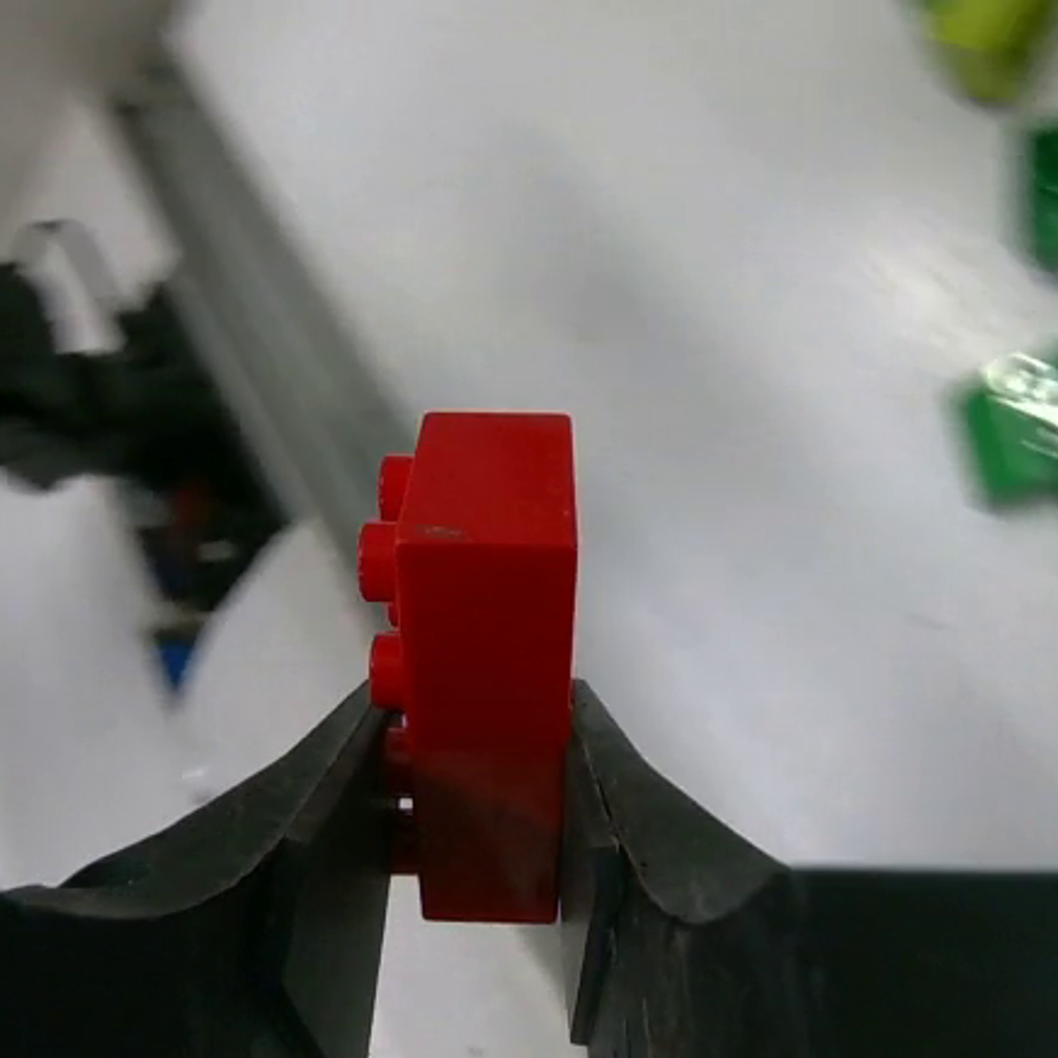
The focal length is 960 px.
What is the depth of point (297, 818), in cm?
8.8
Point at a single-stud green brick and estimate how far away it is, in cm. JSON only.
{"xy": [1056, 418], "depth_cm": 24.6}
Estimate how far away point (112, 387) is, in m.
0.461
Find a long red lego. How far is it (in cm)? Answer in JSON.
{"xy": [469, 552], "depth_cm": 10.0}
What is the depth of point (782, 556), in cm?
29.3
